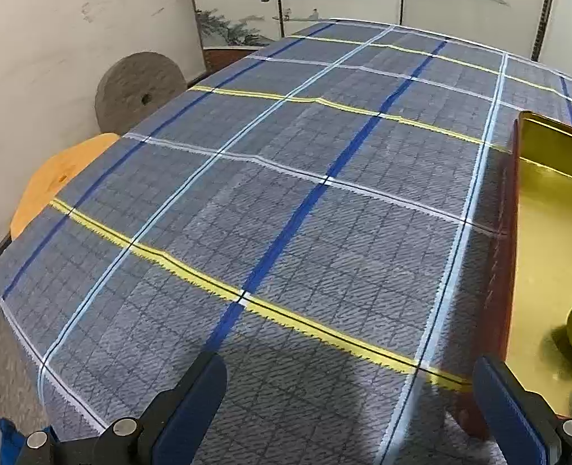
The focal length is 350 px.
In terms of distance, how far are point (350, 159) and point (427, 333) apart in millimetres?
152

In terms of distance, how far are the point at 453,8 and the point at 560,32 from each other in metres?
0.334

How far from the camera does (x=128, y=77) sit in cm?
127.3

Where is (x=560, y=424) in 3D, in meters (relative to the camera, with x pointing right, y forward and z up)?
(0.065, 0.054, -0.047)

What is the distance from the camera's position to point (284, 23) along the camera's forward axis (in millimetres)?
1225

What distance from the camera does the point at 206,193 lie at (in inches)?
10.19

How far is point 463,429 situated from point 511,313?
0.063 meters

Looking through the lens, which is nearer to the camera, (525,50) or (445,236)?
(445,236)

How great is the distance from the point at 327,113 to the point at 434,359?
0.246 meters

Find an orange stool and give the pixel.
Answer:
[60,183]

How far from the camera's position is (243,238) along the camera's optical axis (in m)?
0.223

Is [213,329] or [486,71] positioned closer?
[213,329]

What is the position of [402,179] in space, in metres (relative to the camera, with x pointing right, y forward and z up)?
(0.085, 0.242, 0.040)

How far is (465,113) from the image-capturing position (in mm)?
302

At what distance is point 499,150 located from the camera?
0.256 m

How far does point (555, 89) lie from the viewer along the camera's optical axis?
1.149 ft

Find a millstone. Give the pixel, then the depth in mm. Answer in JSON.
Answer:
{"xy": [139, 93], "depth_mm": 1345}

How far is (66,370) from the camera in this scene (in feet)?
0.568

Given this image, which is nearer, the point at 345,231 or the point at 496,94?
the point at 345,231
